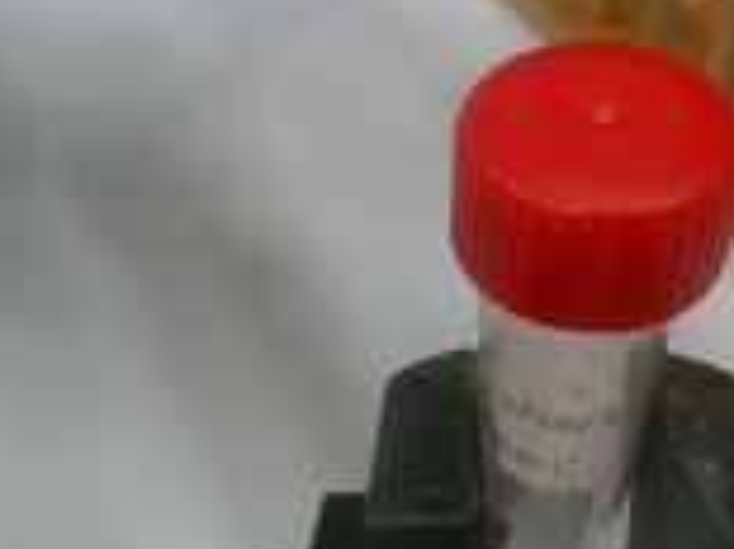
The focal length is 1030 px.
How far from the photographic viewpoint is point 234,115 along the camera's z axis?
34.1cm

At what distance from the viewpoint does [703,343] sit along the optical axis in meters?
0.27

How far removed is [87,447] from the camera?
252 mm

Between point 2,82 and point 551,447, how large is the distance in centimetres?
31.9

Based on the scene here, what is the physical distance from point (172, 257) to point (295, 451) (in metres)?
0.08

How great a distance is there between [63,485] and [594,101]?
8.22 inches

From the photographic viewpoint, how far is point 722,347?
0.26 m

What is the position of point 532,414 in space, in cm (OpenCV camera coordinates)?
(1.2, 1.0, 7.5)

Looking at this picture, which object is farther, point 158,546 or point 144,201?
point 144,201

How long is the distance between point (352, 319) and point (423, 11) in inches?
5.85

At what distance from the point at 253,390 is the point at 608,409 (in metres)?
0.19

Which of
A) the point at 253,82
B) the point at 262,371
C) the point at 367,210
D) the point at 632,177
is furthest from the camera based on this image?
the point at 253,82

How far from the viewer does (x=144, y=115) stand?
343 mm

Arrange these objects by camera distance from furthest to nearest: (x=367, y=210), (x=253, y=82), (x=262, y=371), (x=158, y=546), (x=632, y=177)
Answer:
(x=253, y=82) > (x=367, y=210) > (x=262, y=371) > (x=158, y=546) > (x=632, y=177)

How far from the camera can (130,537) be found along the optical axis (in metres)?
0.23

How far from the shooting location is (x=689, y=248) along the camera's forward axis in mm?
60

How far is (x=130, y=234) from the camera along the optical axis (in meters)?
0.30

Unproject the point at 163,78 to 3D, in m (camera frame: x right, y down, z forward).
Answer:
(-0.066, -0.064, 0.356)

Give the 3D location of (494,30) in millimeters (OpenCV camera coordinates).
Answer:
(46, -84, 367)

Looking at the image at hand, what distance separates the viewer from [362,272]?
0.29 meters

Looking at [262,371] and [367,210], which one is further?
[367,210]

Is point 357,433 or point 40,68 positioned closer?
point 357,433

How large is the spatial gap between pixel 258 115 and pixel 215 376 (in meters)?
0.11
